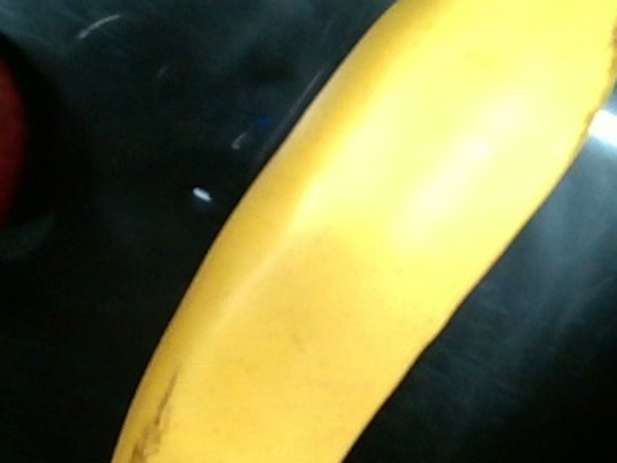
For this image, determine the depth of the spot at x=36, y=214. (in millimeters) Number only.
212
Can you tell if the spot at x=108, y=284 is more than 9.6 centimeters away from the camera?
Yes
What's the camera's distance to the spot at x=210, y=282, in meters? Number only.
0.120
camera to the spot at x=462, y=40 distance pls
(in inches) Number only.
4.2
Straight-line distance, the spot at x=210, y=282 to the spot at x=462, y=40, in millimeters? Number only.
50
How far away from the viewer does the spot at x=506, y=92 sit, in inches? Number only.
4.2
